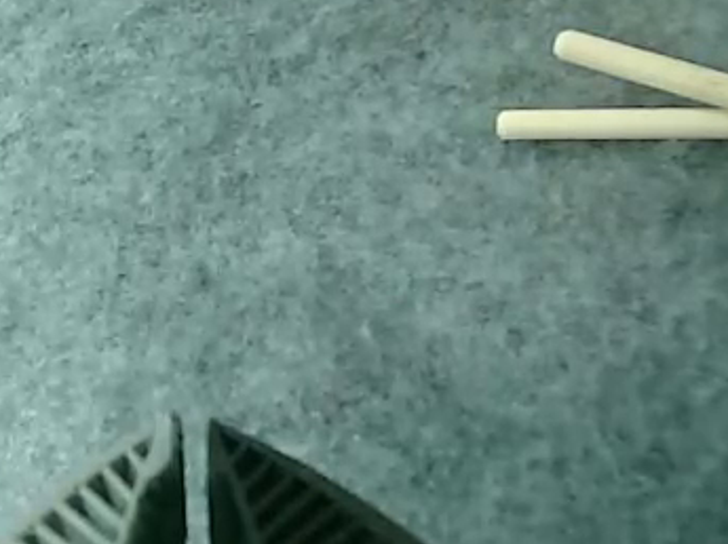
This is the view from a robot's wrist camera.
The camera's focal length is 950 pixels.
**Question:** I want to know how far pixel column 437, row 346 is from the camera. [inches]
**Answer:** 6.6

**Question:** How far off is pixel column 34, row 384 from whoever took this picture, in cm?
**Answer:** 18.2

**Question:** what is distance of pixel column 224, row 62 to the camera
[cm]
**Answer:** 20.4

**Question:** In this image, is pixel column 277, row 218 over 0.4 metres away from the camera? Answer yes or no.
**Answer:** no

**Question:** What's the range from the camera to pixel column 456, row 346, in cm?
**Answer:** 16.7

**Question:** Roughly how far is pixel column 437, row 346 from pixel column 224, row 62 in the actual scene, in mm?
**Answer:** 81

